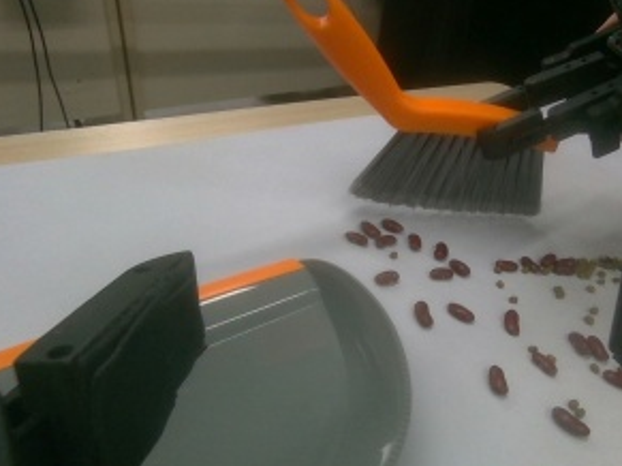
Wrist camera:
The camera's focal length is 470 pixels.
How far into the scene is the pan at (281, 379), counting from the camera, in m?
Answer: The depth is 0.21 m.
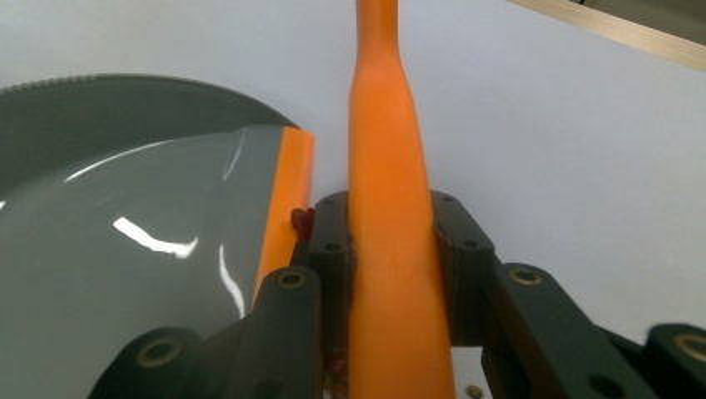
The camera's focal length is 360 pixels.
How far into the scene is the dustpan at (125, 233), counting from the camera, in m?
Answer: The depth is 0.16 m.
